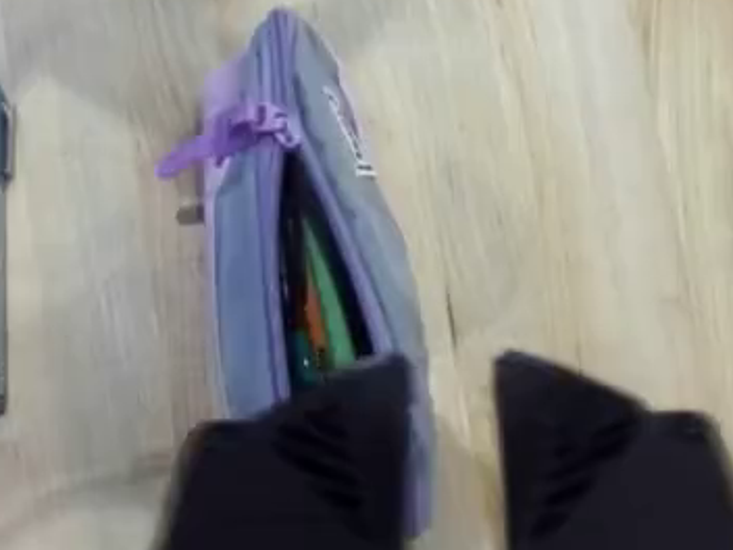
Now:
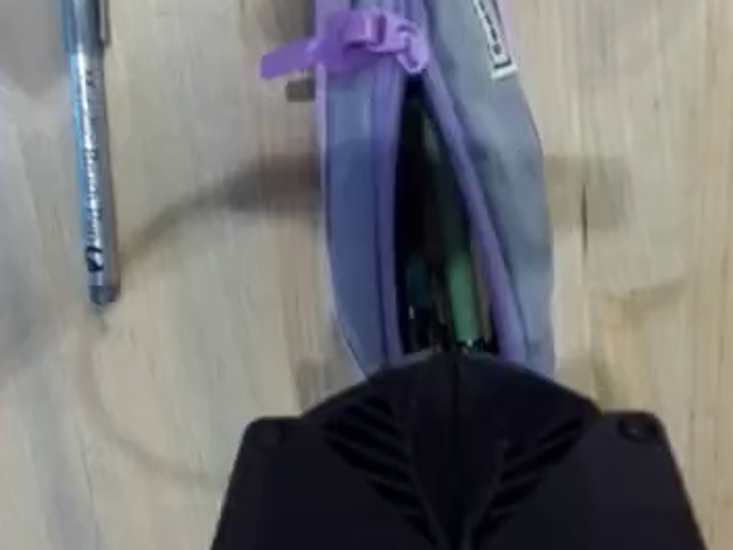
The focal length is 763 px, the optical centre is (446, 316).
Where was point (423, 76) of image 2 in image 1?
[298, 151]
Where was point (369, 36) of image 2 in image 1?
[252, 118]
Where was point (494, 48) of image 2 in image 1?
[357, 155]
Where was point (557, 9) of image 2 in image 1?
[409, 148]
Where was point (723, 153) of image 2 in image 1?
[561, 259]
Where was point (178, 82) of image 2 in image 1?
[76, 210]
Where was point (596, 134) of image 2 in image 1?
[453, 246]
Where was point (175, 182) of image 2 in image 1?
[69, 298]
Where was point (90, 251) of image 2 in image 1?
out of view
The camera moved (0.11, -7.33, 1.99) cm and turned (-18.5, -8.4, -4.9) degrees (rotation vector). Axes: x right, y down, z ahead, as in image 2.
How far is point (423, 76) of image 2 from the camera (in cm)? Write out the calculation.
In image 1: (298, 151)
Lens distortion: small
Corrected for the turn = (298, 151) rotated by (18.5, 8.4, 4.9) degrees = (428, -141)
Disparity in y = -141 - 76 = -217 px
Pixels from centre = -141 - 316 = -457 px
Depth = (focal length * move down - pixels from centre * move ahead) / disparity = (763 * (-7.33) - (-457) * 1.99) / (-217) = (-5592.79 - (-909.43)) / (-217) = -4683.36 / (-217) = 21.6 cm
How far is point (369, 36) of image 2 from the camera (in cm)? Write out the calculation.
In image 1: (252, 118)
Lens distortion: small
Corrected for the turn = (252, 118) rotated by (18.5, 8.4, 4.9) degrees = (379, -184)
Disparity in y = -184 - 36 = -220 px
Pixels from centre = -184 - 316 = -500 px
Depth = (focal length * move down - pixels from centre * move ahead) / disparity = (763 * (-7.33) - (-500) * 1.99) / (-220) = (-5592.79 - (-995)) / (-220) = -4597.79 / (-220) = 20.9 cm
